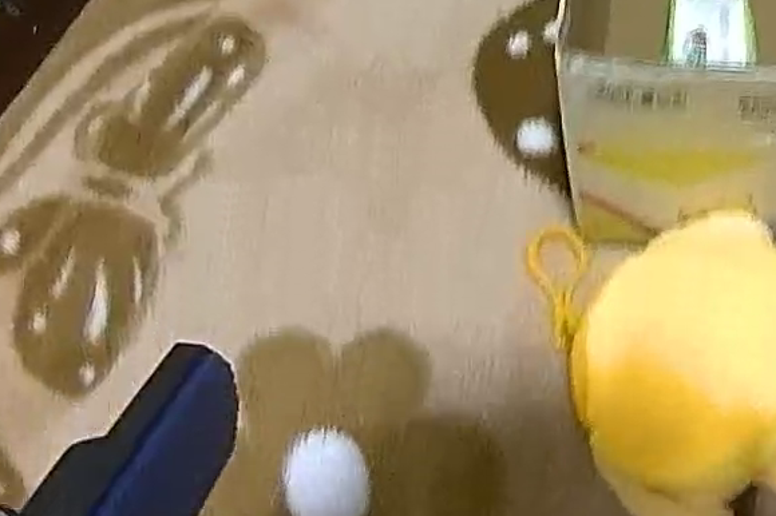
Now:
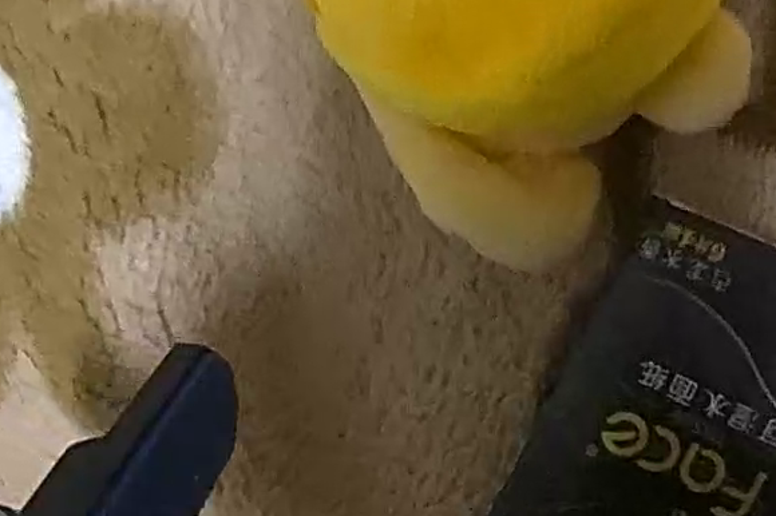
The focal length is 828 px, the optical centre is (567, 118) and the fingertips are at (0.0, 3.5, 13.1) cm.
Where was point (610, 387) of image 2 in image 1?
out of view
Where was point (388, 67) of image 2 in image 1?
[625, 458]
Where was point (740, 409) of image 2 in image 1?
out of view
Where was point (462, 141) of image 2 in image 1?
[665, 496]
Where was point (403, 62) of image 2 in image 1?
[633, 456]
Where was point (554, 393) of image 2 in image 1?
out of view
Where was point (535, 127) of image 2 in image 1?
[706, 487]
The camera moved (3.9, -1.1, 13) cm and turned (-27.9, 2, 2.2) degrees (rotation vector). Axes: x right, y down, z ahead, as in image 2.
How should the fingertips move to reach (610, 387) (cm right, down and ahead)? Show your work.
Same point in image 1: out of view, so can't triangulate
Depth by eye ≈ 11.8 cm
Right of the camera ≈ 0.6 cm
Down from the camera ≈ 4.0 cm
From the fingertips = (right, down, depth) − fingertips = (0.6, 4.0, 11.8) − (0.0, 3.5, 13.1) = (0.6, 0.5, -1.3) cm
Between the fingers? yes
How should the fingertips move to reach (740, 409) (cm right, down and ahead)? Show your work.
Same point in image 1: out of view, so can't triangulate
Depth by eye ≈ 11.5 cm
Right of the camera ≈ 2.6 cm
Down from the camera ≈ 4.3 cm
From the fingertips = (right, down, depth) − fingertips = (2.6, 4.3, 11.5) − (0.0, 3.5, 13.1) = (2.6, 0.8, -1.6) cm
Between the fingers? maybe
